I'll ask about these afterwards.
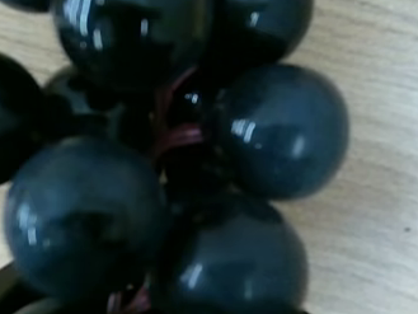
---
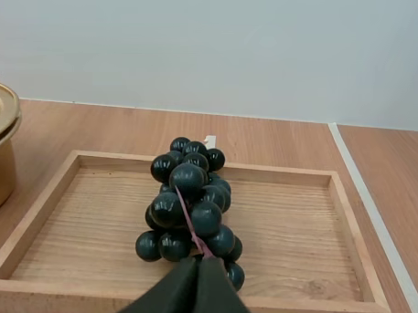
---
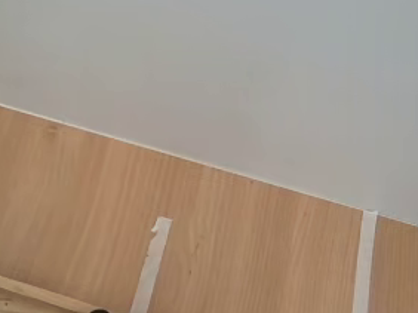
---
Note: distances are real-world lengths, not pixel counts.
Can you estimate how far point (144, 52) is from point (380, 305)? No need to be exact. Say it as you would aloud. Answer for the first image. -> Ten centimetres.
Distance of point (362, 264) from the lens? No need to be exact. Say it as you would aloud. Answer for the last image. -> Forty-seven centimetres.
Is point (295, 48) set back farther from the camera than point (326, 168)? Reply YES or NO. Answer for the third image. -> NO.
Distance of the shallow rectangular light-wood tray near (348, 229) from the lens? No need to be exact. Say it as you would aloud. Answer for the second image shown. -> Twenty-eight centimetres.
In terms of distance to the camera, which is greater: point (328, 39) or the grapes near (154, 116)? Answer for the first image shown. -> Point (328, 39).
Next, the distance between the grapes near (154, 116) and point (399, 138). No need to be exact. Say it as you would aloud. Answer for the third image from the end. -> Six centimetres.
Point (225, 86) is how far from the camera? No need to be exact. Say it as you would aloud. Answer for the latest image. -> Forty-one centimetres.
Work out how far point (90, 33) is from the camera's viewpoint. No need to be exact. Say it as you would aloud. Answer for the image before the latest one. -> Forty-five centimetres.
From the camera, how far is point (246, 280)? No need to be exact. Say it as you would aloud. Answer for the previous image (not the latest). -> Twenty-five centimetres.
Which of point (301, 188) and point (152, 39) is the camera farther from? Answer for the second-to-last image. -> Point (152, 39).
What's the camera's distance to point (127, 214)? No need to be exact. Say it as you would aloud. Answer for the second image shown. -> Thirty centimetres.
